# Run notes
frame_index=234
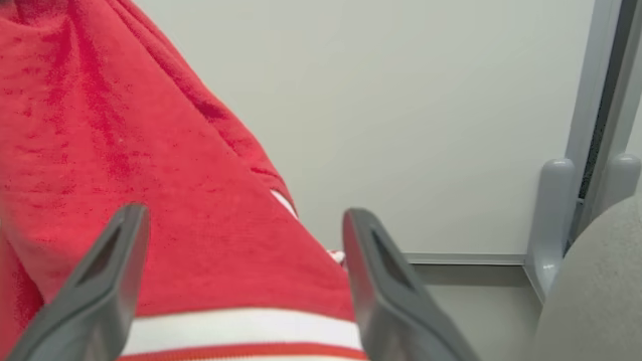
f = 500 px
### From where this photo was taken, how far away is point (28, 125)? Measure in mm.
Maybe 127 mm.

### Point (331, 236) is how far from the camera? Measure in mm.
777 mm, roughly.

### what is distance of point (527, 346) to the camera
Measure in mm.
Maybe 729 mm.

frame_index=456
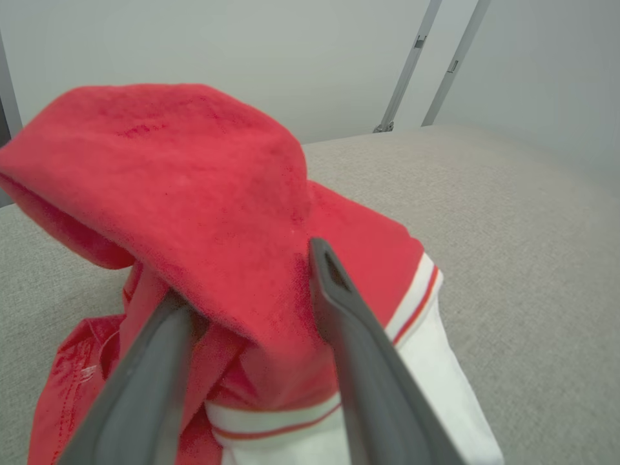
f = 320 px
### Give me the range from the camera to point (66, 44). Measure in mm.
The depth is 382 mm.

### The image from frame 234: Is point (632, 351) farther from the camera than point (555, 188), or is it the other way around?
Probably point (555, 188).

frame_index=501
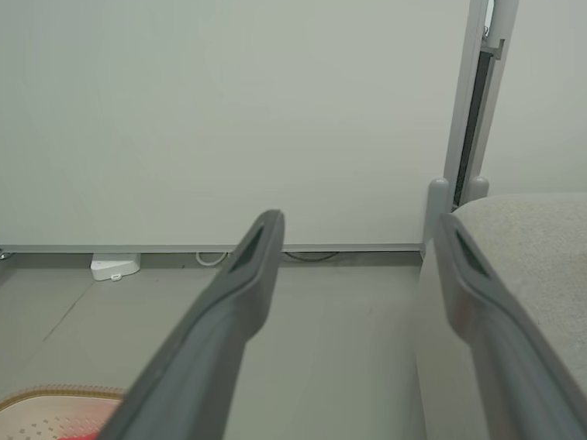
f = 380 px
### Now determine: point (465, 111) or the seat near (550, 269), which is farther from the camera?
Point (465, 111) is further.

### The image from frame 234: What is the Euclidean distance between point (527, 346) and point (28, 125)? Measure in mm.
~750 mm

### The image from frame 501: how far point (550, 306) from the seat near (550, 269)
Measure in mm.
48 mm

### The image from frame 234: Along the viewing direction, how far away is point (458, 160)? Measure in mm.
That's 710 mm.

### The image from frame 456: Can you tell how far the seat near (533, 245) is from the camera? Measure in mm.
It's about 351 mm away.

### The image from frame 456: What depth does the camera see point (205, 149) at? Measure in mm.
95 mm or so.

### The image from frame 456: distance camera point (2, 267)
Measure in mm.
The depth is 182 mm.

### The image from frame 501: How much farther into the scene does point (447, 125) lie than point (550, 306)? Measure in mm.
369 mm farther.

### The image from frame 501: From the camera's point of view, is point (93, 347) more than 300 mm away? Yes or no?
Yes

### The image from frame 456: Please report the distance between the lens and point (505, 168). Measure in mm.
Estimated at 530 mm.

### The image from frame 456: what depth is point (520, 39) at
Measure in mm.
829 mm, roughly.

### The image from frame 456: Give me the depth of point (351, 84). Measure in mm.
It's about 890 mm away.

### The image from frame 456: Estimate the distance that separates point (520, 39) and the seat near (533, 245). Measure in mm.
Estimated: 749 mm.

